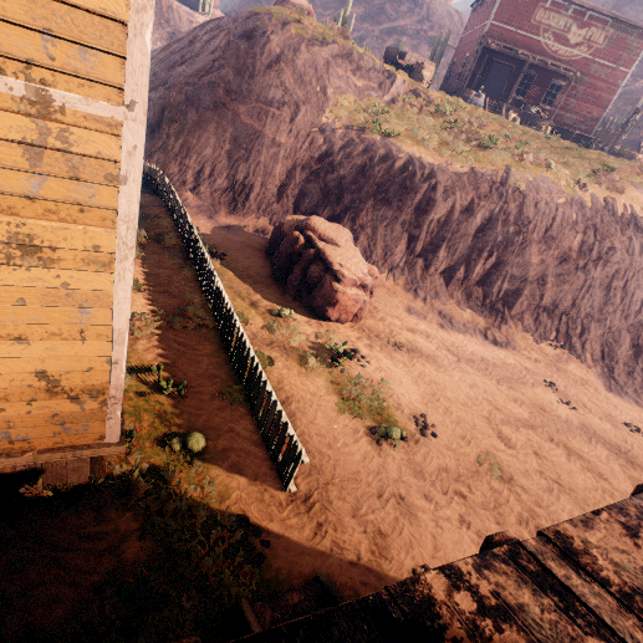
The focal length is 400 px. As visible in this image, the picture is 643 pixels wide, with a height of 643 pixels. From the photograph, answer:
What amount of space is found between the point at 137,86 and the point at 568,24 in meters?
33.8

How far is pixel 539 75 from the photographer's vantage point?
2805 cm

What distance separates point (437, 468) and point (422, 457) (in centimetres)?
35

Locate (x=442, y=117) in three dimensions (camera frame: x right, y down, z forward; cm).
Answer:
(643, -1094, 2203)

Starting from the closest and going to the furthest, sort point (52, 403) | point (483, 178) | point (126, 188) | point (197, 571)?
point (126, 188), point (52, 403), point (197, 571), point (483, 178)

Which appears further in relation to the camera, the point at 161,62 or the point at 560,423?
the point at 161,62

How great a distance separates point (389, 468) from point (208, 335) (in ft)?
16.6

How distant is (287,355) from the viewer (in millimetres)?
9782

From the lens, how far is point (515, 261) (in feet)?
53.0

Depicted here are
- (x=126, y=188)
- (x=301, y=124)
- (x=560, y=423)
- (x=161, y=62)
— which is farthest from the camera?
(x=161, y=62)

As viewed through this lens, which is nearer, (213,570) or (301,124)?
(213,570)

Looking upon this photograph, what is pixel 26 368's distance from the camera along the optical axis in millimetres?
4054

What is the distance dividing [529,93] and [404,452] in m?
30.1

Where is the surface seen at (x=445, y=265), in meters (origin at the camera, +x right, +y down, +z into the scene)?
(4.98, -2.24, 16.45)

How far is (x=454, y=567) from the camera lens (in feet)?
7.11

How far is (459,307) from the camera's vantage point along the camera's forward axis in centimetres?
1578

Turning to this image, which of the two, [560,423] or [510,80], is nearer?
[560,423]

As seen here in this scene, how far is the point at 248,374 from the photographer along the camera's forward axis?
26.1 feet

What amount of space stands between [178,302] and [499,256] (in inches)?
492

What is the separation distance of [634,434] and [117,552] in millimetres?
13682

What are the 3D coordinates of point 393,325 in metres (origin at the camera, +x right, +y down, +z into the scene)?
(2.33, 0.14, 13.17)

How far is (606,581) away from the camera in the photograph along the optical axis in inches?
91.7

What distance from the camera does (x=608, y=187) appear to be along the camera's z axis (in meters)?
18.0
